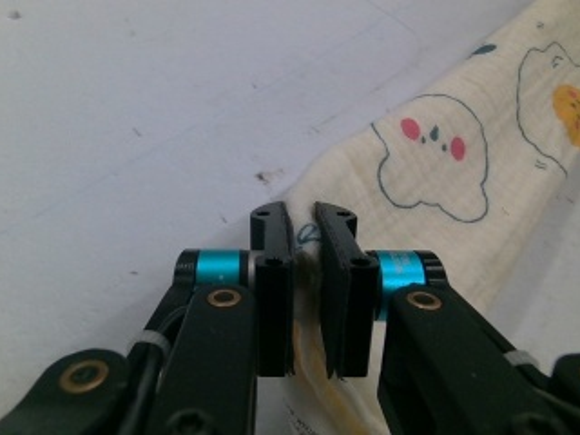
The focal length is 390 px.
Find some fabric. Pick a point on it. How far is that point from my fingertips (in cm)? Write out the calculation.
Where the fingertips would meet: at (294, 243), depth ≈ 11.4 cm
Fabric: at (448, 174), depth ≈ 17.1 cm
Ahead = object depth - fingertip depth = 17.1 - 11.4 = 5.7 cm
Right of the fingertips ≈ 7.2 cm
Down from the fingertips ≈ -2.6 cm
Straight-line distance = √(ahead² + right² + down²) = √(5.7² + 7.2² + (-2.6)²) = 9.5 cm
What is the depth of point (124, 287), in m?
0.133
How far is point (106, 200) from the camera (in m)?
0.150
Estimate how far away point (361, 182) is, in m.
0.156
